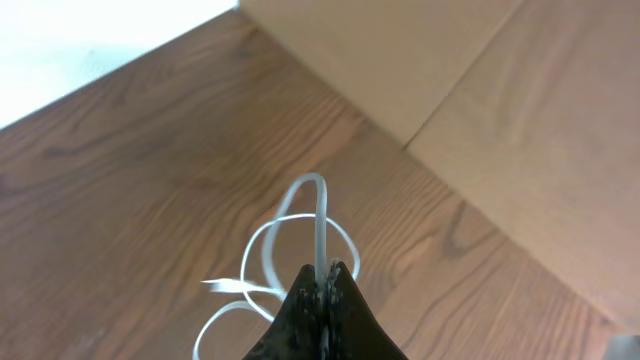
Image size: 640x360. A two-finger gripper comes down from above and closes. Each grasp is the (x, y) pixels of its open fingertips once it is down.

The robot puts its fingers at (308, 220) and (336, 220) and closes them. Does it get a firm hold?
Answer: Yes

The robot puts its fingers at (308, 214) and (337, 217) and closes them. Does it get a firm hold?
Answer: Yes

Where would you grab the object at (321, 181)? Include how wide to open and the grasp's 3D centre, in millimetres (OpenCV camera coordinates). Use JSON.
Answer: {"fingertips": [[303, 218], [340, 224]], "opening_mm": 52, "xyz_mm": [8, 60, 451]}

